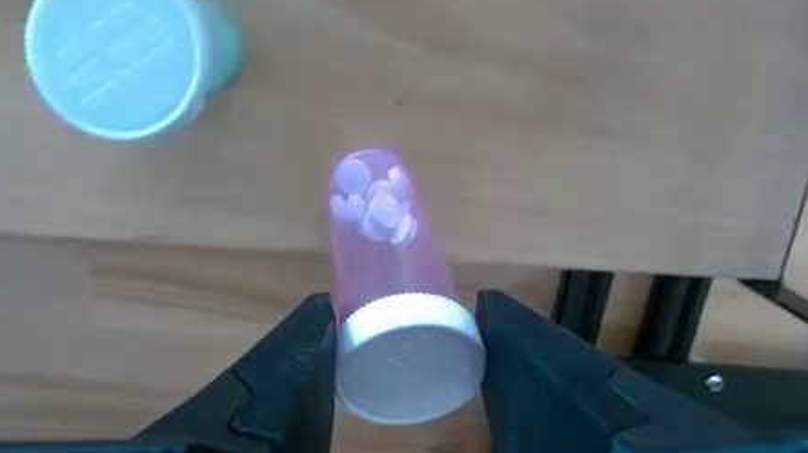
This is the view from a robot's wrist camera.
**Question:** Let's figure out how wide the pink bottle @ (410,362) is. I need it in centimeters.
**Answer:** 2 cm.

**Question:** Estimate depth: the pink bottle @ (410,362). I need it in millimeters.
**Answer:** 94 mm.

